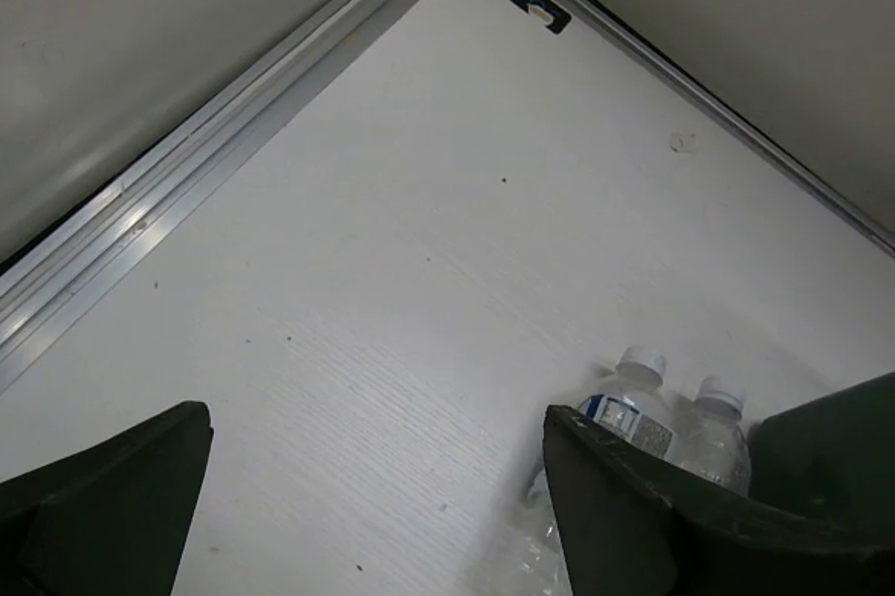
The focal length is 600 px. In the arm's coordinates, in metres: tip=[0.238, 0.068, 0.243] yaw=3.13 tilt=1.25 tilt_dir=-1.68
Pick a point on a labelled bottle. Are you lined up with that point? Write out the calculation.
Labelled bottle: pixel (714, 451)
Going straight down, the gripper lands at: (283, 505)
Error right in the image ≈ 0.267 m
Error up in the image ≈ 0.035 m
Image right, in the arm's axes = (cos(yaw), sin(yaw)) = (cos(3.13), sin(3.13)) = (-1.000, 0.012)
Image up, in the arm's axes = (-sin(yaw), cos(yaw)) = (-0.012, -1.000)
Move = error right × image right + error up × image up = 0.267 × (-1.000, 0.012) + 0.035 × (-0.012, -1.000) = (-0.267, -0.032) m
Goal = tip + move = (0.238, 0.068) + (-0.267, -0.032) = (-0.029, 0.036) m
Distance to move = √((-0.267)² + (-0.032)²) = 0.269 m
Lined up (within 0.02 m)? 0.269 ≥ 0.02, so no
